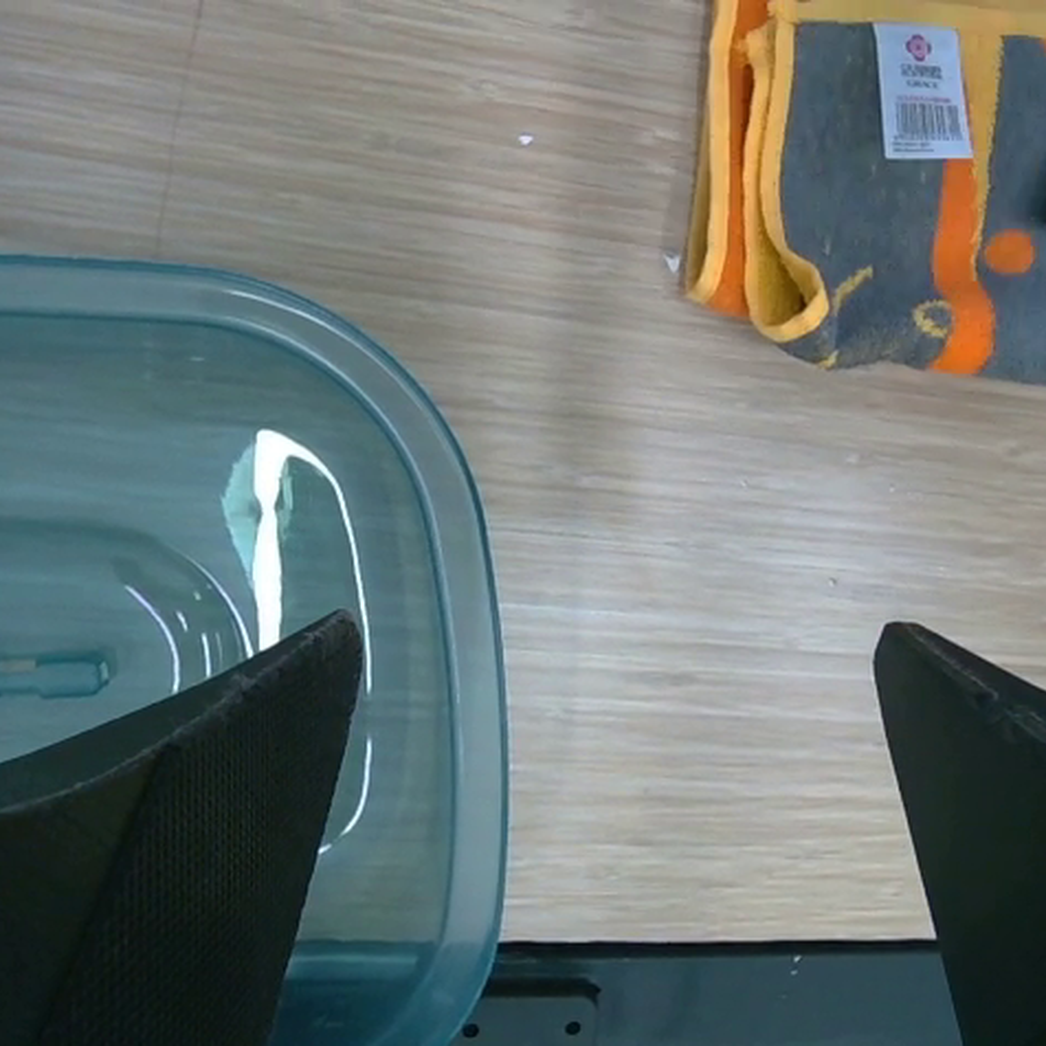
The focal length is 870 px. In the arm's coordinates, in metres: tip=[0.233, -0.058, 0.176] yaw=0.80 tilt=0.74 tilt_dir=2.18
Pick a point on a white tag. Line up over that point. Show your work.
White tag: pixel (919, 56)
Spot straight below the gripper: (552, 514)
Error right in the picture ≈ 0.122 m
Error up in the picture ≈ 0.155 m
Picture right, in the arm's axes = (cos(yaw), sin(yaw)) = (cos(0.80), sin(0.80)) = (0.697, 0.717)
Picture up, in the arm's axes = (-sin(yaw), cos(yaw)) = (-0.717, 0.697)
Move = error right × picture right + error up × picture up = 0.122 × (0.697, 0.717) + 0.155 × (-0.717, 0.697) = (-0.026, 0.196) m
Goal = tip + move = (0.233, -0.058) + (-0.026, 0.196) = (0.207, 0.138) m
Distance to move = √((-0.026)² + 0.196²) = 0.198 m
Lined up before the move (within 0.02 m)? 0.198 ≥ 0.02, so no
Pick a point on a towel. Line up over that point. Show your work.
Towel: pixel (860, 258)
Spot straight below the gripper: (552, 514)
Error right in the picture ≈ 0.105 m
Error up in the picture ≈ 0.090 m
Picture right, in the arm's axes = (cos(yaw), sin(yaw)) = (cos(0.80), sin(0.80)) = (0.697, 0.717)
Picture up, in the arm's axes = (-sin(yaw), cos(yaw)) = (-0.717, 0.697)
Move = error right × picture right + error up × picture up = 0.105 × (0.697, 0.717) + 0.090 × (-0.717, 0.697) = (0.009, 0.138) m
Goal = tip + move = (0.233, -0.058) + (0.009, 0.138) = (0.242, 0.080) m
Distance to move = √(0.009² + 0.138²) = 0.138 m
Lined up before the move (within 0.02 m)? 0.138 ≥ 0.02, so no
